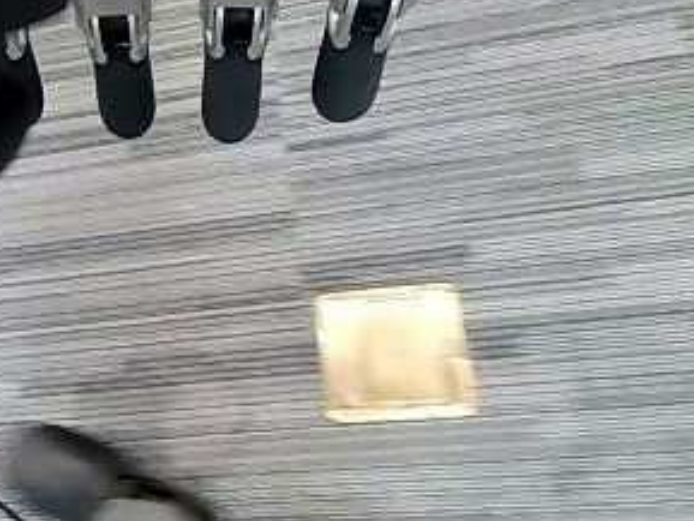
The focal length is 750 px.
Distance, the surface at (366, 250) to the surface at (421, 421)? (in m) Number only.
0.138
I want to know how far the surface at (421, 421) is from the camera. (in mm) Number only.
581
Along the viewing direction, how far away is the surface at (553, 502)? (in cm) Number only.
57.0
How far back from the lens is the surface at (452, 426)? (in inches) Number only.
22.9
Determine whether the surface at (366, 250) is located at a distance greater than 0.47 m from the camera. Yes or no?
yes
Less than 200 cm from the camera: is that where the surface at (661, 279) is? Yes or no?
yes
